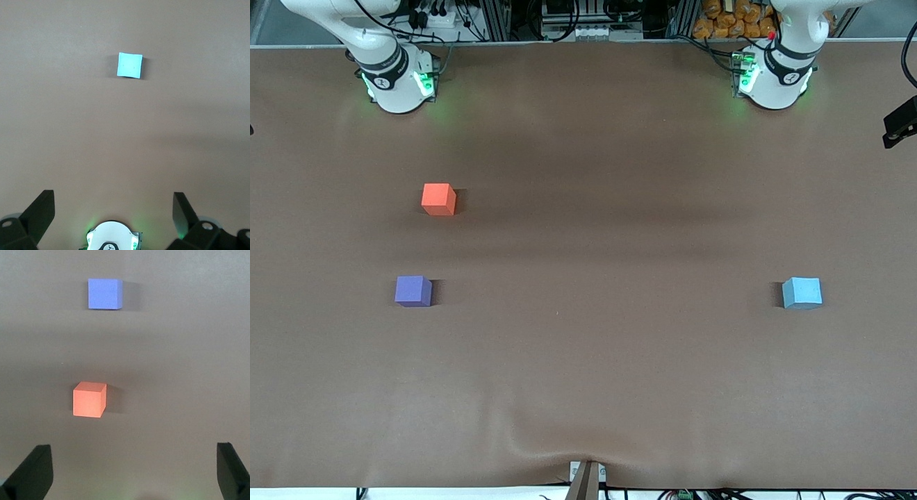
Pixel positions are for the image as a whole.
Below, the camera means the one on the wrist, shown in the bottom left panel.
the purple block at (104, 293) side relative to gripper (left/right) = left
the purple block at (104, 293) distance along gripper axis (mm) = 414
